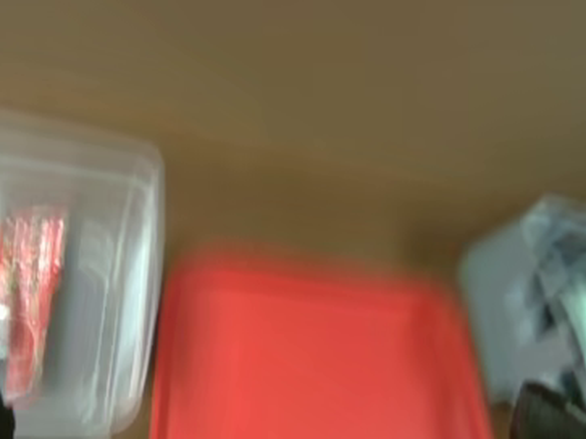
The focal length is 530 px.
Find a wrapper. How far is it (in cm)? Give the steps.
Position in the image: (29, 296)
Edges: (15, 399), (31, 206)
Apparent size = sqrt((31 - 15)**2 + (399 - 206)**2) = 194 px
Real size ~ 15.0 cm
Depth = focal length * real size / apparent size = 530 * 15.0 / 194 = 41.0 cm
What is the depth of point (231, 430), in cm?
39.7
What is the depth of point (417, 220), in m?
0.579
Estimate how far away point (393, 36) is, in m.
0.483
